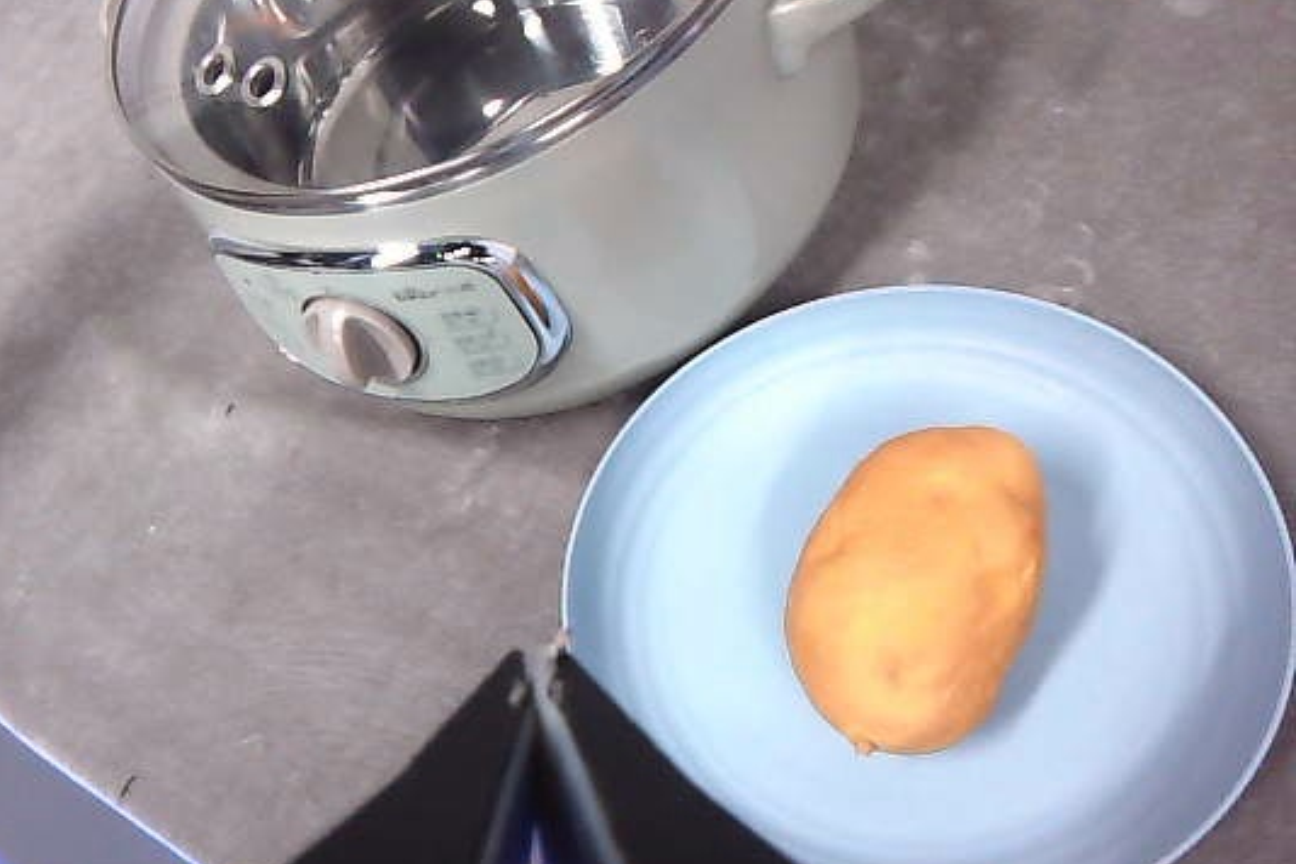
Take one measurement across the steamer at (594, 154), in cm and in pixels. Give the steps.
Physical size: about 23.5 cm
Edges: (146, 154), (848, 154)
Size in the image = 848 - 146 = 702 px
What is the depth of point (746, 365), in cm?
37.8
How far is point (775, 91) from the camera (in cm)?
33.1
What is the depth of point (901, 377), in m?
0.369
